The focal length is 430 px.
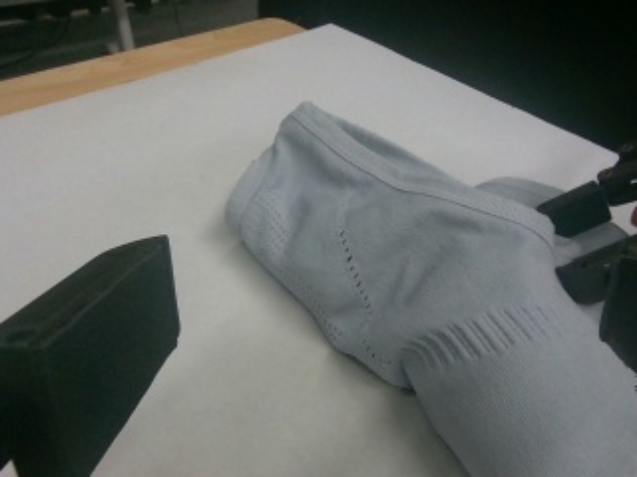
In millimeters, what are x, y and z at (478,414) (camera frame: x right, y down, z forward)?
(62, 68, 162)

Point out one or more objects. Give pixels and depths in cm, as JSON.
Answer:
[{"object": "garment", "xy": [405, 259], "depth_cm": 20.3}]

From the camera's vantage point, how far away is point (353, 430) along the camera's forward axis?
19.5cm

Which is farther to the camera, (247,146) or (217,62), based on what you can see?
(217,62)

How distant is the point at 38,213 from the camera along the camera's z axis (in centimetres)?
27.2

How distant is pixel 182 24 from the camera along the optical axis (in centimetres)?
202.4

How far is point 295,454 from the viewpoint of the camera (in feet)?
0.609

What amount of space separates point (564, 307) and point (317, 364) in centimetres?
11.6

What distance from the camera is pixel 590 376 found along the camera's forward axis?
0.519ft

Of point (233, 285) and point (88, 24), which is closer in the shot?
point (233, 285)

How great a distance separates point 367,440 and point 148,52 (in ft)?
1.505

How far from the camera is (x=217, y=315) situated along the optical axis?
0.760ft

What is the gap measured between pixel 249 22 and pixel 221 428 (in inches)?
20.62

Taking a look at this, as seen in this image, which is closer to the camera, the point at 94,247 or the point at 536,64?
the point at 94,247

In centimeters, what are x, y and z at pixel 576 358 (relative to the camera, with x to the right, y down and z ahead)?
(10.0, 4.7, 15.9)

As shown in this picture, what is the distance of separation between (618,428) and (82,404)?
0.179 meters

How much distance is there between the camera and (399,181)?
0.217 m

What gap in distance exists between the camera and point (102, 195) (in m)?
0.287
